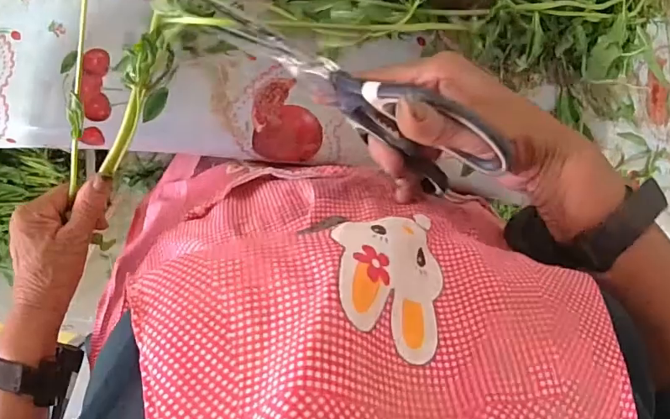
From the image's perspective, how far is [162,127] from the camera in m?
0.417

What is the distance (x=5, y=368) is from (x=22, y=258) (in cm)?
8.4

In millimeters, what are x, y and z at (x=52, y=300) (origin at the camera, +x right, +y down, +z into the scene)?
(-207, 66, 337)

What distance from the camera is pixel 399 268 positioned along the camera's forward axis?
0.765 feet

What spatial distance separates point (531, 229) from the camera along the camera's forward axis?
34.2 centimetres

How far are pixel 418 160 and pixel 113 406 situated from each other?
8.89 inches

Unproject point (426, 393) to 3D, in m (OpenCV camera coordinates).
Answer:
(0.039, 0.072, 0.198)

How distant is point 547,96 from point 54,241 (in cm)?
48.3

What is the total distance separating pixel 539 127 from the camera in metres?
0.270

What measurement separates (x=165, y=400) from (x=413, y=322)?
11.1 cm

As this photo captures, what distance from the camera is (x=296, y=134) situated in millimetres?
447

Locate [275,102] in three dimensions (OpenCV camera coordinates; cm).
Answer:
(-4.9, -9.2, 43.6)

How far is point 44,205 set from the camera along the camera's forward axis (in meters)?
0.341

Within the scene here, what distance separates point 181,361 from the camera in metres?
0.184

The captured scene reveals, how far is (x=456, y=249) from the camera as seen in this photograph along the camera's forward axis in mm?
273

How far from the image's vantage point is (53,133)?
0.399m
